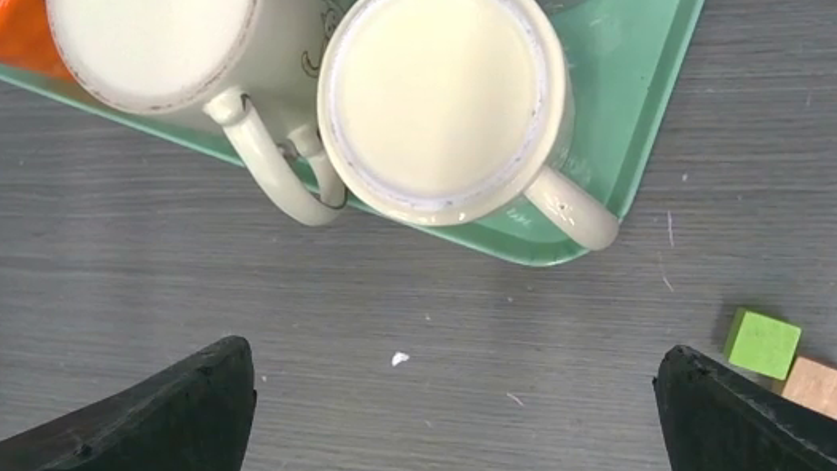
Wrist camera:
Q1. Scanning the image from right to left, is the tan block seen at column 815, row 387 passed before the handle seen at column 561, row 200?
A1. Yes.

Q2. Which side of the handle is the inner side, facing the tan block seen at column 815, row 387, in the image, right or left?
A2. Right.

